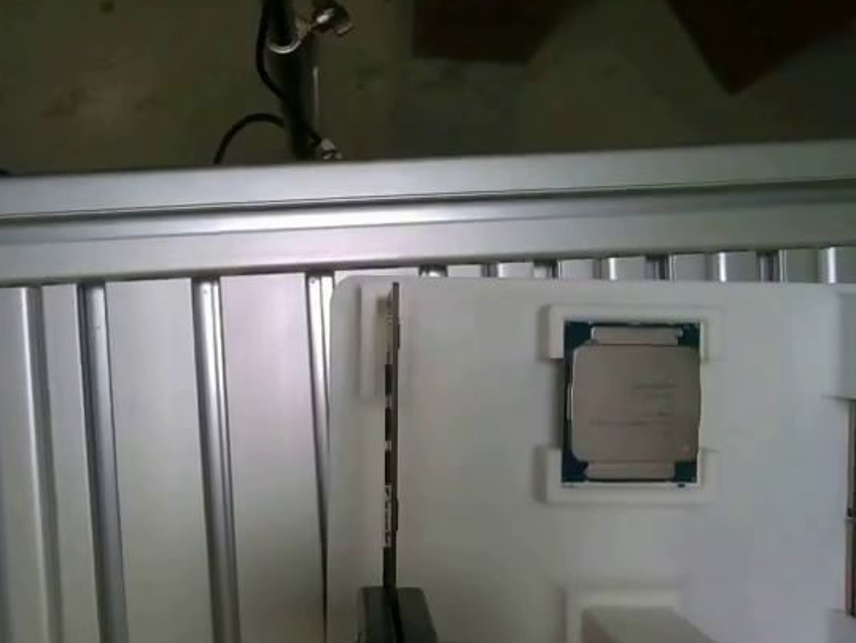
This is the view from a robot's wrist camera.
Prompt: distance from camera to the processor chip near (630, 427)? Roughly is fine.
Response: 20 cm

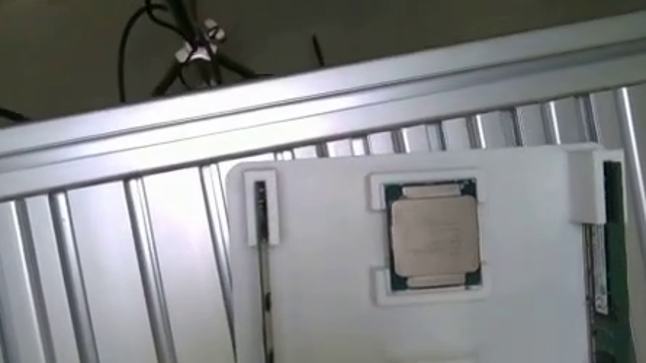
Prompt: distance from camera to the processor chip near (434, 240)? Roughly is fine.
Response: 28 cm

